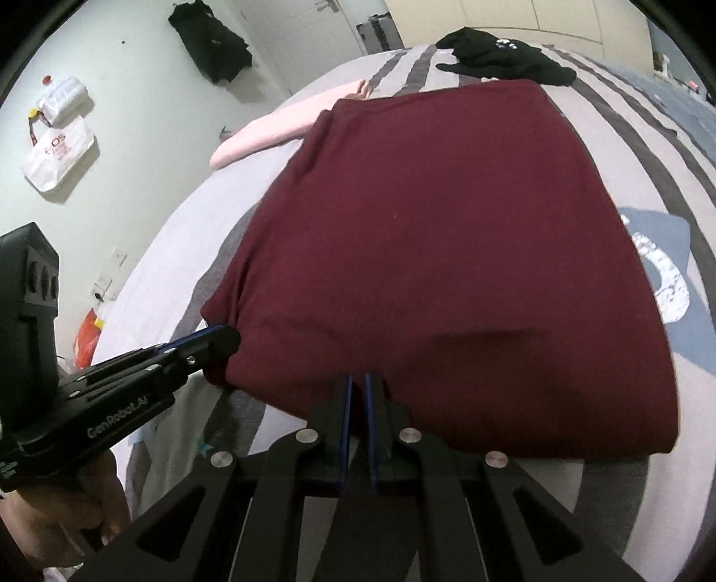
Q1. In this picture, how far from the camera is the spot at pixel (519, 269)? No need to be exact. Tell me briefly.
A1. Approximately 11 cm.

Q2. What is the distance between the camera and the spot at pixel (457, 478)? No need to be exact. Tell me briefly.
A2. About 6 cm from the camera.

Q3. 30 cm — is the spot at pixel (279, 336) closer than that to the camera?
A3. Yep

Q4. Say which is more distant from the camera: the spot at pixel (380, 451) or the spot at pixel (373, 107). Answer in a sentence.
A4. The spot at pixel (373, 107) lies farther out.

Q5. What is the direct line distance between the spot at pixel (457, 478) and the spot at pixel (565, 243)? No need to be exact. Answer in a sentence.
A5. It comes to 12 cm.

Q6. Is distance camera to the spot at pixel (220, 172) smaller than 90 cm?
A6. Yep

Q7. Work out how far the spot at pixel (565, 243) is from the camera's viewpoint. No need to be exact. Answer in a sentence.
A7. Its depth is about 11 cm.

